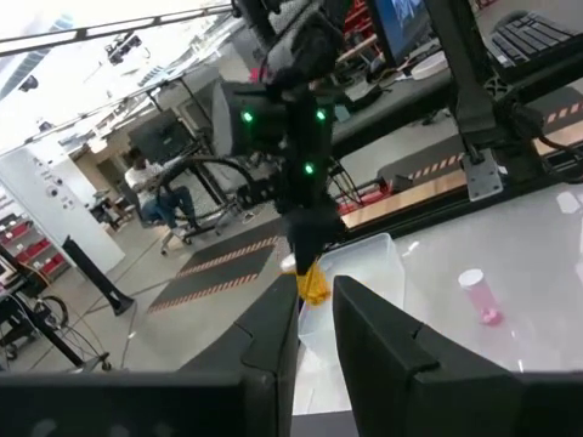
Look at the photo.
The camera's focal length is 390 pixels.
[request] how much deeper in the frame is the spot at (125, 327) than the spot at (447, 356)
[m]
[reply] ~3.6 metres
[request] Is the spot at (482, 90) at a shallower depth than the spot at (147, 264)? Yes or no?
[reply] yes
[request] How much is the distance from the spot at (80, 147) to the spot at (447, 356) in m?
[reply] ~5.8 metres
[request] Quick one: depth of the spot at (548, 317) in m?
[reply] ~0.4 metres
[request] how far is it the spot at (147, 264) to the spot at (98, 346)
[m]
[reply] ~1.6 metres
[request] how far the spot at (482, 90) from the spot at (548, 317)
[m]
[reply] ~0.3 metres
